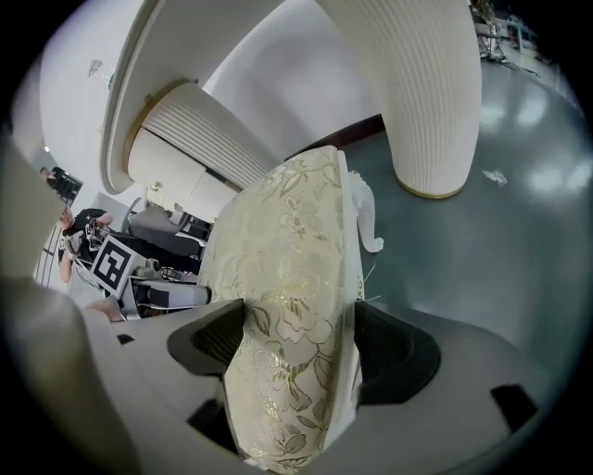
hey which is further back, point <400, 180> or point <418, 263>
Answer:
Point <400, 180>, it's more distant.
Need the closer of point <422, 291> and point <407, 249> to the camera.
Answer:
Pretty sure it's point <422, 291>.
Distance of point <195, 243> from the lens in inches?
Answer:
Estimated at 58.4 inches.
What's the depth of point <416, 282> in this frame in inches?
Answer:
About 11.6 inches.
